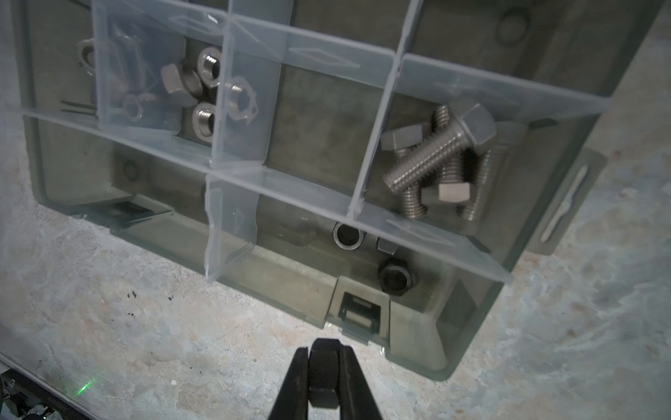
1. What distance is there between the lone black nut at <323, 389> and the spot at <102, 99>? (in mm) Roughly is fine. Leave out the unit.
200
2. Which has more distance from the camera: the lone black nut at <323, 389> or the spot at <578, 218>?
spot at <578, 218>
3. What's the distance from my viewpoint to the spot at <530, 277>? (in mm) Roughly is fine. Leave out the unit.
148
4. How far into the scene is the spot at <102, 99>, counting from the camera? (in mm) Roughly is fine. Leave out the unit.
148
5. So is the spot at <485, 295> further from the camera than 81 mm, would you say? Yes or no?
Yes.
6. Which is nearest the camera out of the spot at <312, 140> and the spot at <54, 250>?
spot at <312, 140>
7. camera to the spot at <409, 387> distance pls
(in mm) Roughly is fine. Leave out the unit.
190
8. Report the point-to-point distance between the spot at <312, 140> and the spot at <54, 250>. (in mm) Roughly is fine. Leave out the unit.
319
